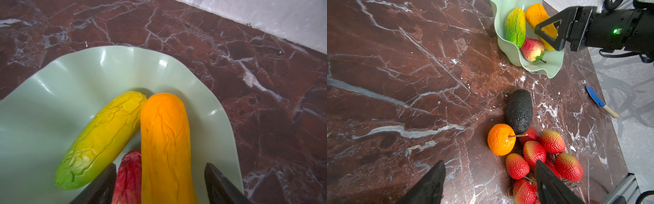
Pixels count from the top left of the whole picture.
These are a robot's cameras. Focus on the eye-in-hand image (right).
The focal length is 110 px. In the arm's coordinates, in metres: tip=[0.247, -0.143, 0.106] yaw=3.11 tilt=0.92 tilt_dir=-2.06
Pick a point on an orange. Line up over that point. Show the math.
Orange: pixel (501, 139)
Spot straight below the gripper: (456, 156)
Offset right in the picture ≈ 0.057 m
Offset up in the picture ≈ 0.024 m
Picture right, in the arm's axes = (cos(yaw), sin(yaw)) = (cos(3.11), sin(3.11)) = (-1.000, 0.032)
Picture up, in the arm's axes = (-sin(yaw), cos(yaw)) = (-0.032, -1.000)
Move = offset right × picture right + offset up × picture up = 0.057 × (-1.000, 0.032) + 0.024 × (-0.032, -1.000) = (-0.058, -0.022) m
Target = tip + move = (0.247, -0.143) + (-0.058, -0.022) = (0.189, -0.165) m
Length of the move = √((-0.058)² + (-0.022)²) = 0.062 m
Lined up before the move (within 0.02 m)? 0.062 ≥ 0.02, so no
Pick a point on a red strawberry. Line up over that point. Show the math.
Red strawberry: pixel (532, 49)
Spot straight below the gripper: (456, 156)
Offset right in the picture ≈ 0.157 m
Offset up in the picture ≈ 0.225 m
Picture right, in the arm's axes = (cos(yaw), sin(yaw)) = (cos(3.11), sin(3.11)) = (-1.000, 0.032)
Picture up, in the arm's axes = (-sin(yaw), cos(yaw)) = (-0.032, -1.000)
Move = offset right × picture right + offset up × picture up = 0.157 × (-1.000, 0.032) + 0.225 × (-0.032, -1.000) = (-0.164, -0.220) m
Target = tip + move = (0.247, -0.143) + (-0.164, -0.220) = (0.083, -0.363) m
Length of the move = √((-0.164)² + (-0.220)²) = 0.274 m
Lined up before the move (within 0.02 m)? 0.274 ≥ 0.02, so no
